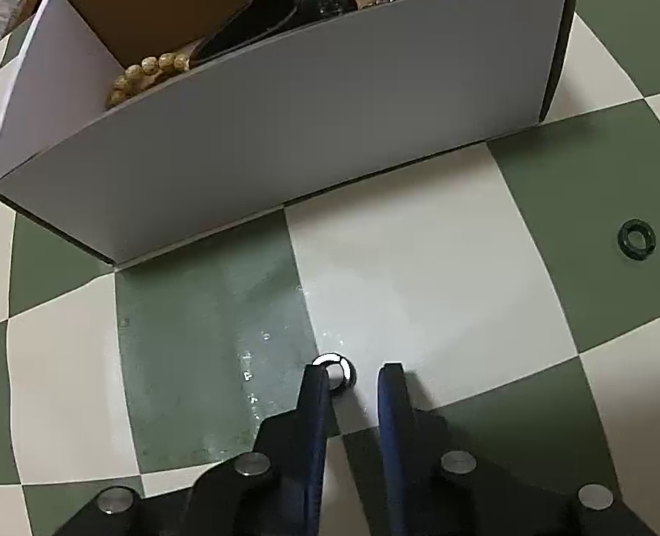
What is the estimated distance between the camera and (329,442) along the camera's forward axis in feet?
0.419

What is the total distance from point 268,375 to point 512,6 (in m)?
0.128

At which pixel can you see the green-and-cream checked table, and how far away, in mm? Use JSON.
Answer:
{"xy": [420, 276], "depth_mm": 138}

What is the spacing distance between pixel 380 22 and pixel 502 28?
3.5 centimetres

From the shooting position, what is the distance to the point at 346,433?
0.417 ft

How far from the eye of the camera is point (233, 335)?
0.146m

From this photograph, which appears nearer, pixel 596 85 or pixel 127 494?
pixel 127 494

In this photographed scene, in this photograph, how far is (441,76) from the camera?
114mm

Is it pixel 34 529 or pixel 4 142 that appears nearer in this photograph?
pixel 4 142

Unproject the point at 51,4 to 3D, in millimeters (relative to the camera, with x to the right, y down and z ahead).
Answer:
(-124, -115, 143)

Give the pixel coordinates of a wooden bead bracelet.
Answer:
(143,72)

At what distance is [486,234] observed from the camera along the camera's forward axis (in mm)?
137

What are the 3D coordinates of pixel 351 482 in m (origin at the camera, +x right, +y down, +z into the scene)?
(0.006, 0.064, 0.122)

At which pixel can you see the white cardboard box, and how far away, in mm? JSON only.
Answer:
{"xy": [311, 116], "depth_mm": 119}

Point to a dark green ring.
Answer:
[637,239]

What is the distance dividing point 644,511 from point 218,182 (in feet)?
0.554

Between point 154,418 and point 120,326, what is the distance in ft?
0.127

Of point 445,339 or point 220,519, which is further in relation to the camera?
point 445,339

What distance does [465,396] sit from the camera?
0.123 metres

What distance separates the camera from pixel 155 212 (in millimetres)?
140

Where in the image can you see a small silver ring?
(336, 368)

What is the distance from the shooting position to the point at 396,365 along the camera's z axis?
124 millimetres
